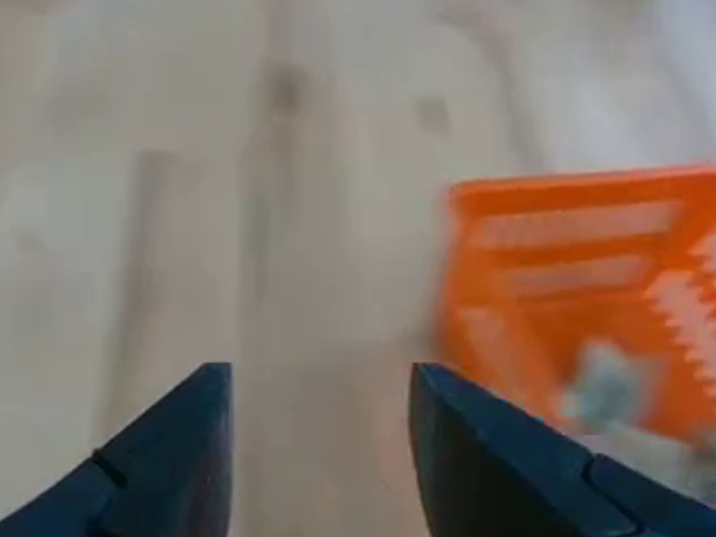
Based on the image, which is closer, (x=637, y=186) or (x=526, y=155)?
(x=637, y=186)

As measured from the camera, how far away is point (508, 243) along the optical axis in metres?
0.250

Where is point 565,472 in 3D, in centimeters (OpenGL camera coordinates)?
(2.0, -2.0, -7.7)

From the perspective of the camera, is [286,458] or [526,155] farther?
[526,155]

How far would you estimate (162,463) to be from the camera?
7.2 centimetres

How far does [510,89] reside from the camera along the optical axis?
363 millimetres

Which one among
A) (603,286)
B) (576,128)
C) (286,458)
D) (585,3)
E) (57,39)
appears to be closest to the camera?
(286,458)

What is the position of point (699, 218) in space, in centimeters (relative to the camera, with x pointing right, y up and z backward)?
(11.6, 1.7, -27.1)

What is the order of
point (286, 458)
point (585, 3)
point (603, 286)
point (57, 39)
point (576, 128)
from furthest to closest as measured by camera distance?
point (585, 3)
point (576, 128)
point (57, 39)
point (603, 286)
point (286, 458)

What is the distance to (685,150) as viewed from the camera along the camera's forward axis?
0.366 metres

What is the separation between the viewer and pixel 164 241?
0.257 m

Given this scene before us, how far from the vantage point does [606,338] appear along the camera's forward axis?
0.277 metres

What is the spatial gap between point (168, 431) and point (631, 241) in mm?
227

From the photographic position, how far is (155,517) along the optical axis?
0.062 meters

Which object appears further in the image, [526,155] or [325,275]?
[526,155]

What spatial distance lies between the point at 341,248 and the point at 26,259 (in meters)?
0.112

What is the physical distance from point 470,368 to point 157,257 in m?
0.111

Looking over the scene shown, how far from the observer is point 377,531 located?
21.5cm

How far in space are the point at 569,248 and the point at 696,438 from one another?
2.92 inches

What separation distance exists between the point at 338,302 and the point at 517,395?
77 millimetres

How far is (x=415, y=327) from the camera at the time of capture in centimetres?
26.3

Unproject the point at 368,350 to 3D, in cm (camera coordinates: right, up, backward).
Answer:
(0.3, -2.8, -25.2)

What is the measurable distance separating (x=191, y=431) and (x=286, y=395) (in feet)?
0.509
